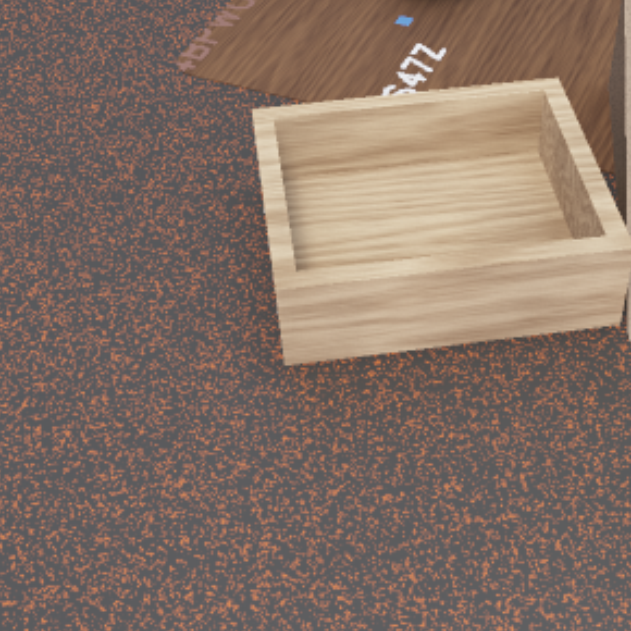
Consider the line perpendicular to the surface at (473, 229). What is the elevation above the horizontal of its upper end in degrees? 90
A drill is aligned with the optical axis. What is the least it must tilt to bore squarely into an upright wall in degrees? 44
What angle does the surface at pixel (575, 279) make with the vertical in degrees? 0
